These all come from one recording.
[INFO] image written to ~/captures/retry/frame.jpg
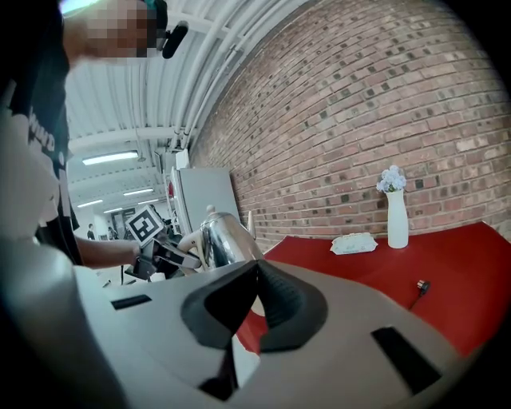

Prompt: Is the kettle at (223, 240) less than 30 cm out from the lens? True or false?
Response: True

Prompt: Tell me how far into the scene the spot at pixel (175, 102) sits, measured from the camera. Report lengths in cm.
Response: 141.8 cm

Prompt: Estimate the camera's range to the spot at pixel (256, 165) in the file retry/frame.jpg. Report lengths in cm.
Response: 101.0 cm

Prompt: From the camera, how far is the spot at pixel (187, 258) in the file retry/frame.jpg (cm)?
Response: 24.4 cm

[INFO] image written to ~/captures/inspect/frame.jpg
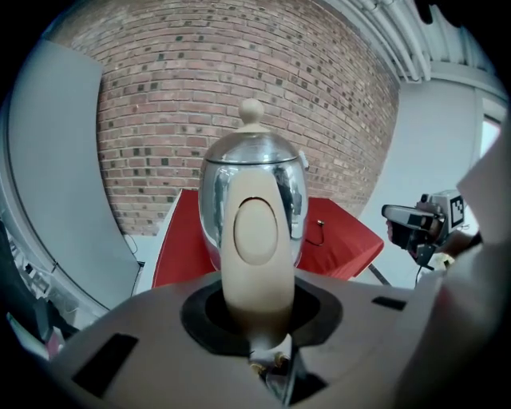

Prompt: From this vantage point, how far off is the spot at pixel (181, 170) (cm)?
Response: 60.2 cm

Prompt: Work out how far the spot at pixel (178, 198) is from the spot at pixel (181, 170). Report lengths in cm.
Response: 17.5 cm

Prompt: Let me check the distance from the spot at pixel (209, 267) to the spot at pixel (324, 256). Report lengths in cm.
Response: 40.2 cm

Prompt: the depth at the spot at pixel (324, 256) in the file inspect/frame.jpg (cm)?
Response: 40.3 cm

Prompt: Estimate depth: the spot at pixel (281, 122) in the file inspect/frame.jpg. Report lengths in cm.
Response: 62.4 cm

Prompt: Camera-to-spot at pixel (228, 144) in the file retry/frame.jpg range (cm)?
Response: 127.9 cm

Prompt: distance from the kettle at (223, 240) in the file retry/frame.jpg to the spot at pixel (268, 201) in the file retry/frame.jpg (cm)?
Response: 76.3 cm

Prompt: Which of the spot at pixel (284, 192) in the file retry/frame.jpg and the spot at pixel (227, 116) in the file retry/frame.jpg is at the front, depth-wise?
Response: The spot at pixel (284, 192) in the file retry/frame.jpg

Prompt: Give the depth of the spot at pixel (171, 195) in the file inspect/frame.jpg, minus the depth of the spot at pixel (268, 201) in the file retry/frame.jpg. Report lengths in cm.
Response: -34.1 cm

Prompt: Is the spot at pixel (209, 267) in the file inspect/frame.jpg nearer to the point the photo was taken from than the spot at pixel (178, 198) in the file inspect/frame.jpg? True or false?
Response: True

